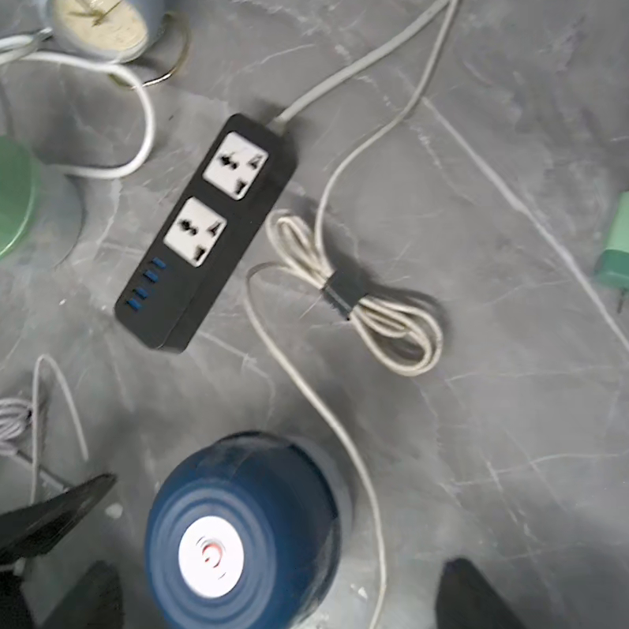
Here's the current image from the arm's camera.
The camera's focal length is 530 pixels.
> What's the depth to the black power strip seen at <226, 200>? Roughly is fine. Say it as you would aloud.
Thirty-six centimetres.
> Does a 3.4 centimetres opening suffice to grasp the black power strip seen at <226, 200> across its width? Answer yes or no.
No.
> What size is the black power strip seen at <226, 200> along its longest edge? Roughly is fine. Say it as you would aloud.
Sixteen centimetres.
